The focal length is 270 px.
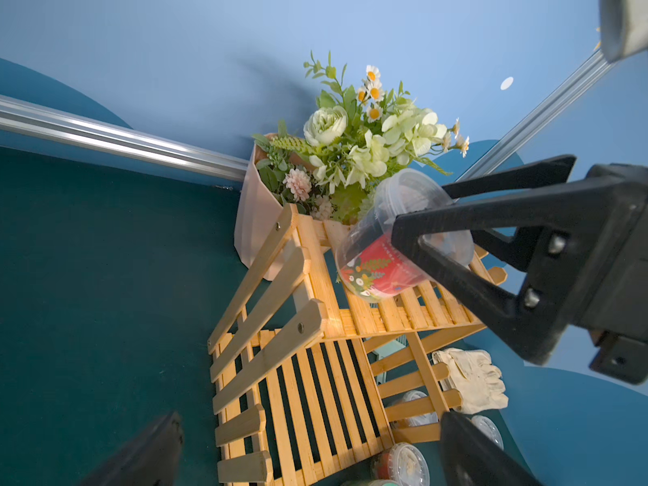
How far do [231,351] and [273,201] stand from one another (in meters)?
0.173

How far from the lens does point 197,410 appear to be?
33.3 centimetres

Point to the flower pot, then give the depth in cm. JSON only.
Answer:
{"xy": [258, 218], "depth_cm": 37.0}

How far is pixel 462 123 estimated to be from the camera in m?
0.650

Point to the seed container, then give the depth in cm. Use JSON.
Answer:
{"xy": [371, 269], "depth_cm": 16.7}

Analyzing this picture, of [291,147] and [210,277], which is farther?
[210,277]

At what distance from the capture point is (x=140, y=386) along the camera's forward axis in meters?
0.314

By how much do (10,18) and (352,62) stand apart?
42.5 cm

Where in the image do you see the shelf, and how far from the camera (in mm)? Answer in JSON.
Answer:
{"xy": [392, 315], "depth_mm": 219}

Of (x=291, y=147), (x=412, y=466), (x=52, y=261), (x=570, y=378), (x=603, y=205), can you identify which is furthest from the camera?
(x=570, y=378)

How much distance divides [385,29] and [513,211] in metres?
0.449

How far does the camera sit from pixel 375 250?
0.525ft

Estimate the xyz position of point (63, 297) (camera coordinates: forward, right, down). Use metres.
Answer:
(0.318, -0.326, 0.064)

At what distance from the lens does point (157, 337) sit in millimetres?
352

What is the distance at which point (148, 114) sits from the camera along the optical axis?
429 millimetres

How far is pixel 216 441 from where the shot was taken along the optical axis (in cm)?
32.5

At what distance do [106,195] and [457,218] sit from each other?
1.645 ft

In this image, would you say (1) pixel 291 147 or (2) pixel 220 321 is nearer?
(1) pixel 291 147

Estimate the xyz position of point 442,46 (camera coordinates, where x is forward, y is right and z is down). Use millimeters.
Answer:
(493, 196, -306)

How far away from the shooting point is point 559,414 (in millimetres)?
602
